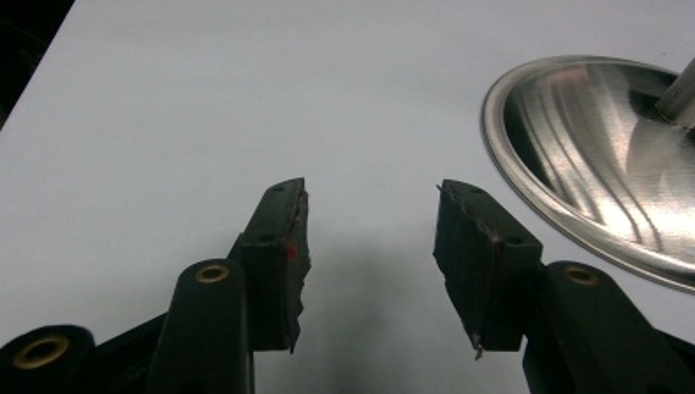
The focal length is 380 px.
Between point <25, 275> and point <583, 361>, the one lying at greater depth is point <25, 275>.
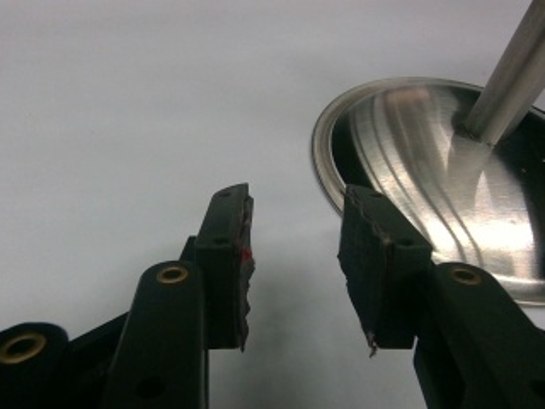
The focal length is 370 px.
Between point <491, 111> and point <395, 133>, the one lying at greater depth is point <395, 133>.
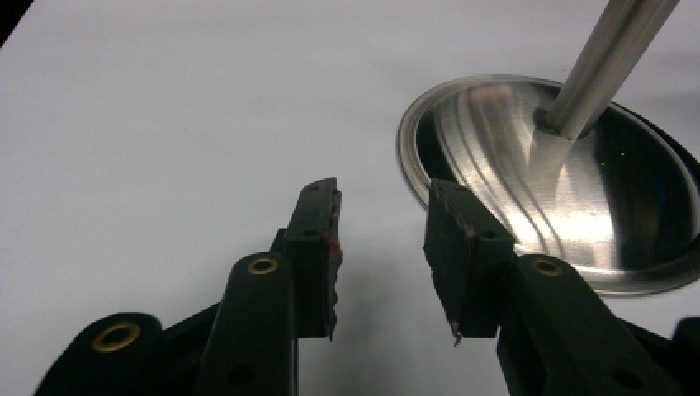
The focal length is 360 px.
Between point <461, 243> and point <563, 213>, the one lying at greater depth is point <563, 213>.
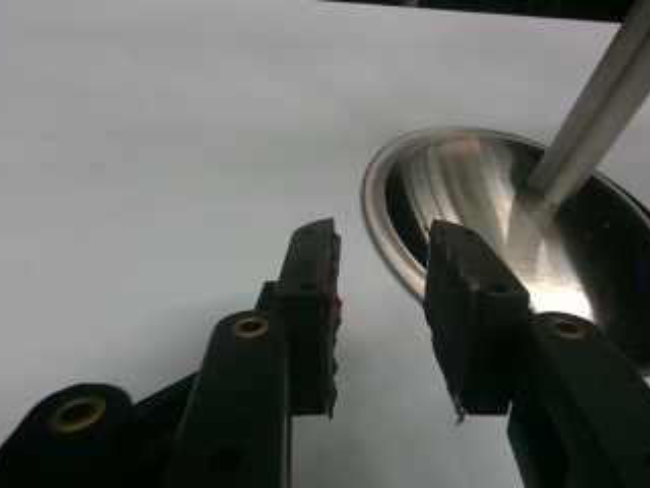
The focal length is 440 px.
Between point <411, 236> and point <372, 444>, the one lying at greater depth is point <411, 236>.
